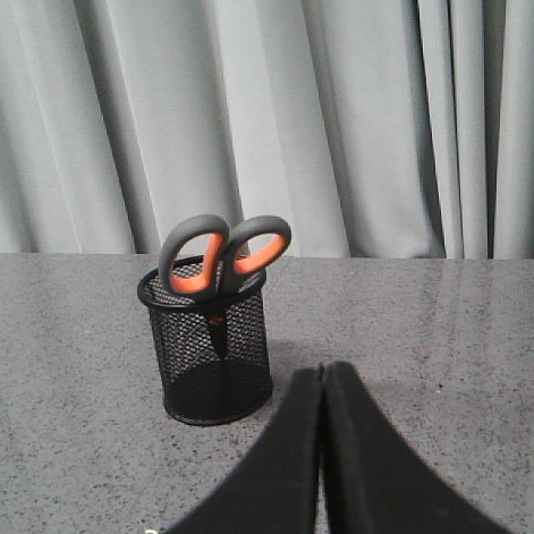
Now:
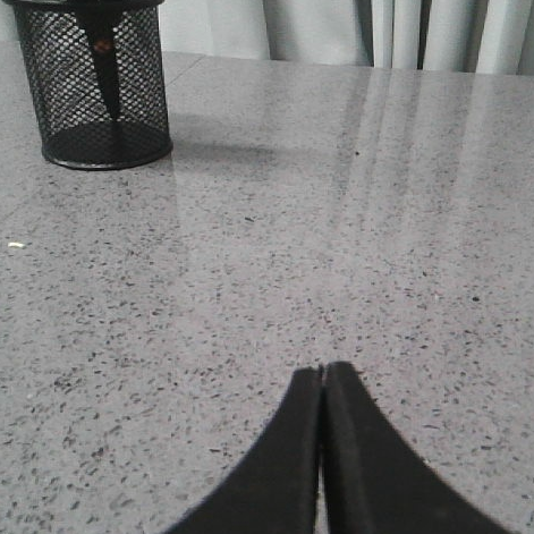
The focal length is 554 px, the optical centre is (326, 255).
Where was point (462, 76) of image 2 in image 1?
[533, 265]
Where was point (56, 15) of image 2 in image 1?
[182, 314]
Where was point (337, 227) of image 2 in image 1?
hidden
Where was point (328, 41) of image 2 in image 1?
[401, 234]
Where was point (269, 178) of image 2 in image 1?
hidden
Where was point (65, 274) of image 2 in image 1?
out of view
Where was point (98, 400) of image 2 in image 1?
out of view
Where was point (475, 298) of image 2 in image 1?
out of view
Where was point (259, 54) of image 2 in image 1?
[340, 253]
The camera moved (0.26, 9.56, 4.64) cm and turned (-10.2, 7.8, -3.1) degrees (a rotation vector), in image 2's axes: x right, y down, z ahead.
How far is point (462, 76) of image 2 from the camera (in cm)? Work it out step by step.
Same point in image 1: (533, 265)
Lens distortion: small
With the camera's turn undone = (533, 265) rotated by (10.2, -7.8, 3.1) degrees = (454, 176)
Disparity in y = 176 - 76 = 100 px
Pixels from centre = 176 - 255 = -79 px
Depth = (focal length * move down - pixels from centre * move ahead) / disparity = (554 * 9.56 - (-79) * 4.64) / 100 = (5296.24 - (-366.56)) / 100 = 5662.8 / 100 = 56.6 cm
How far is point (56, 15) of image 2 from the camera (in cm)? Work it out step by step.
Same point in image 1: (182, 314)
Lens distortion: small
With the camera's turn undone = (182, 314) rotated by (10.2, -7.8, 3.1) degrees = (98, 205)
Disparity in y = 205 - 15 = 190 px
Pixels from centre = 205 - 255 = -50 px
Depth = (focal length * move down - pixels from centre * move ahead) / disparity = (554 * 9.56 - (-50) * 4.64) / 190 = (5296.24 - (-232)) / 190 = 5528.24 / 190 = 29.1 cm
